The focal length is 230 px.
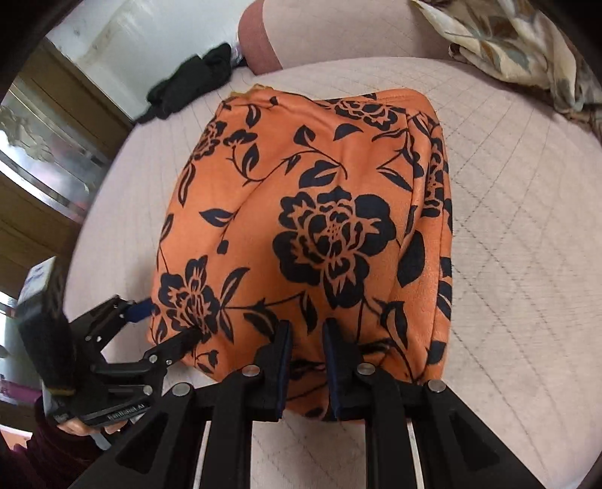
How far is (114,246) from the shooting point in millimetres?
310

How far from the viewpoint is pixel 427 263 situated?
11.0 centimetres

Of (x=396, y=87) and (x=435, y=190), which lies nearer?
(x=435, y=190)

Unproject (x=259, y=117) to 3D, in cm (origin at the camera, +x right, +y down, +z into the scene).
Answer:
(-4.2, -13.2, 17.6)

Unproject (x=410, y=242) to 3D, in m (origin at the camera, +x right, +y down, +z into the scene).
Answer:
(0.057, -0.011, 0.116)

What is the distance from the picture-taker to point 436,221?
0.383ft

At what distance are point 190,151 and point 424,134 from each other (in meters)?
0.355

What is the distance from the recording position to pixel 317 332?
0.386 ft

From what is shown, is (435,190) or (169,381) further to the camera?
(169,381)

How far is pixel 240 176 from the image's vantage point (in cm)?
16.2

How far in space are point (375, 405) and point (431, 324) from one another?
0.062 metres

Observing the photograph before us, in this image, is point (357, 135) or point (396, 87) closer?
point (357, 135)

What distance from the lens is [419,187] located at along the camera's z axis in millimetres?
114

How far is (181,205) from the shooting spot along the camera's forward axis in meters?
0.167

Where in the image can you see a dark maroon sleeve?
[57, 451]

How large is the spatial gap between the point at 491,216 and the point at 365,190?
13.0 centimetres

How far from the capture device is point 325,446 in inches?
4.76

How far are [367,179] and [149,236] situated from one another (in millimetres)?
294
